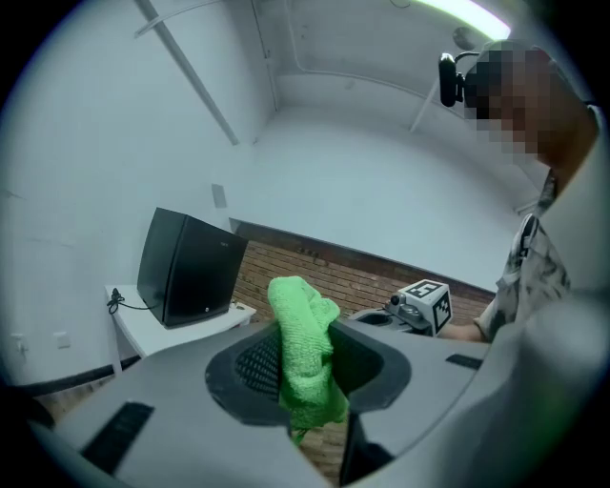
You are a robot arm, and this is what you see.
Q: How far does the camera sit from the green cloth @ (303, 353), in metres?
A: 0.085
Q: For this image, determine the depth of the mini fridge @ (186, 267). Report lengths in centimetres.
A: 47.1
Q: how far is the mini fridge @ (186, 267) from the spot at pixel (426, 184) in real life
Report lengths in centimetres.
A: 189.5
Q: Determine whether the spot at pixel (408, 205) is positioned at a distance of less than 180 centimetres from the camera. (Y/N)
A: Y.
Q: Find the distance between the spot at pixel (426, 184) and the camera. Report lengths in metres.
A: 1.091
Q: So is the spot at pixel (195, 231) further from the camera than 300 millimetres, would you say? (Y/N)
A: Y.
